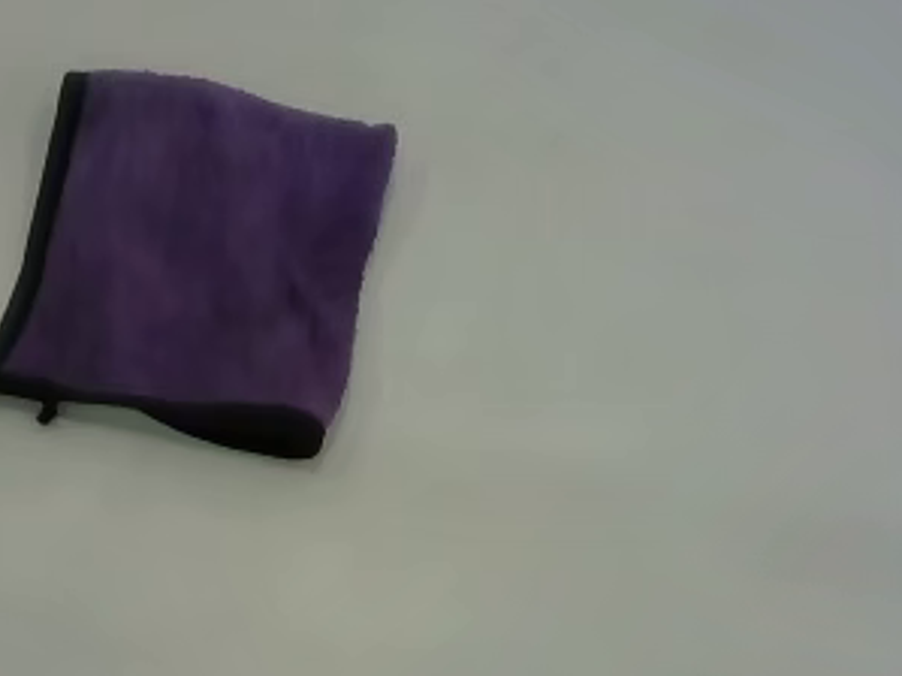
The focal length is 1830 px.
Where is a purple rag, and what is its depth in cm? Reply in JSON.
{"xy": [209, 212], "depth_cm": 58.0}
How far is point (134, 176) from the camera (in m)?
0.585
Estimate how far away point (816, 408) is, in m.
0.568
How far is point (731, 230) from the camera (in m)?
0.603
